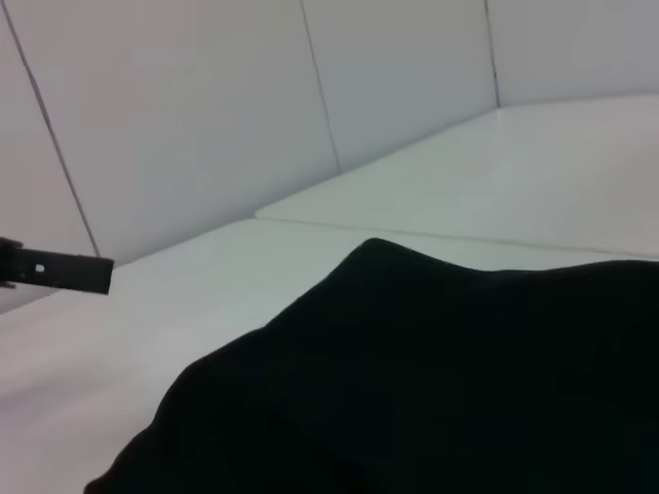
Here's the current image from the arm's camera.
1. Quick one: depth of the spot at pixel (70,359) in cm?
51.6
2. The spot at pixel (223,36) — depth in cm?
83.5
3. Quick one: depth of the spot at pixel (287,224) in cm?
76.1
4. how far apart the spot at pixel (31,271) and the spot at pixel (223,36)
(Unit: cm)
52.4
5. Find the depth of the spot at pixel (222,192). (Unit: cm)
86.2
